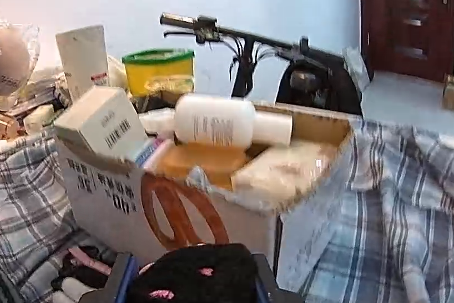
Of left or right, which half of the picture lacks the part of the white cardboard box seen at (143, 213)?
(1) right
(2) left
1
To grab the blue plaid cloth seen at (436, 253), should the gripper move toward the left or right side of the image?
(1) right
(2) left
1
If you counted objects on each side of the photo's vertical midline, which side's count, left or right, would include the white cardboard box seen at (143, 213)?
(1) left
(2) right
1
